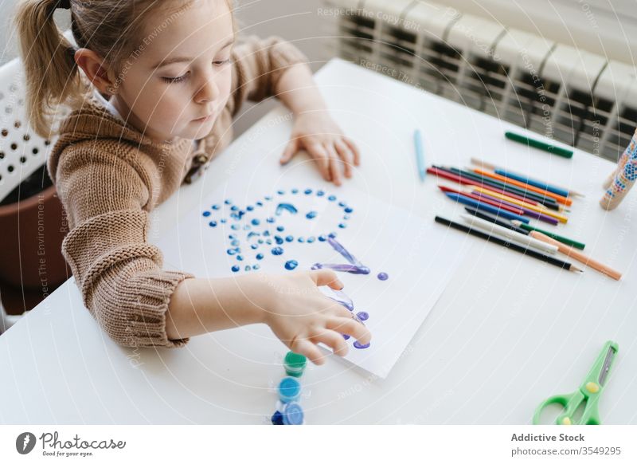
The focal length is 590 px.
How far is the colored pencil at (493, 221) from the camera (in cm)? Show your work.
Edges: (464, 209), (529, 233)
Physical size parallel to the image plane ≈ 7.5 cm
Size in the image = sqrt((529 - 464)^2 + (233 - 209)^2) = 69 px
Distance from the camera = focal length * physical size / size in the image = 590 * 7.5 / 69 = 64.1 cm
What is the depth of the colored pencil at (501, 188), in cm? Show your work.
Edges: (440, 166), (560, 209)
Physical size parallel to the image plane ≈ 14.6 cm
Size in the image = sqrt((560 - 440)^2 + (209 - 166)^2) = 127 px
Distance from the camera = focal length * physical size / size in the image = 590 * 14.6 / 127 = 67.8 cm
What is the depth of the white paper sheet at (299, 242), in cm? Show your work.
Edges: (159, 234), (438, 300)
Physical size parallel to the image plane ≈ 29.6 cm
Size in the image = sqrt((438 - 159)^2 + (300 - 234)^2) = 287 px
Distance from the camera = focal length * physical size / size in the image = 590 * 29.6 / 287 = 60.9 cm
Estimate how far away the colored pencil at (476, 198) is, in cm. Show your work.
Edges: (438, 185), (522, 213)
Physical size parallel to the image plane ≈ 9.8 cm
Size in the image = sqrt((522 - 438)^2 + (213 - 185)^2) = 89 px
Distance from the camera = focal length * physical size / size in the image = 590 * 9.8 / 89 = 65.0 cm
